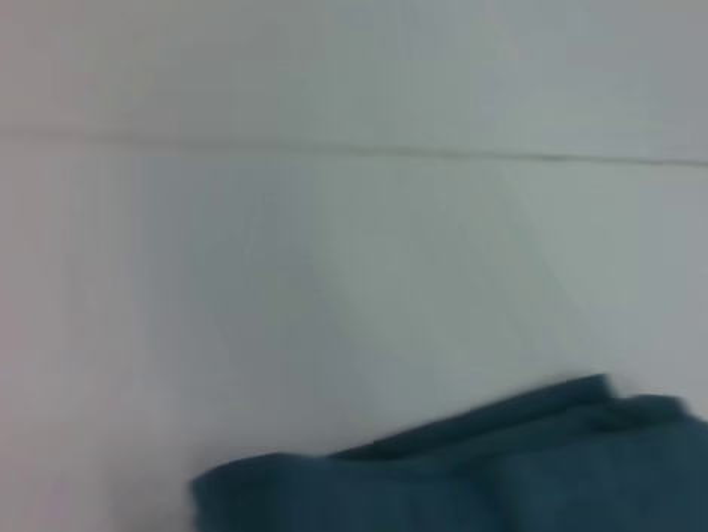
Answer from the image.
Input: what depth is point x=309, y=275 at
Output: Around 0.372 metres
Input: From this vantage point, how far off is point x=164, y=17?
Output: Around 0.414 metres
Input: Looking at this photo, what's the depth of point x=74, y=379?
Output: Around 0.300 metres
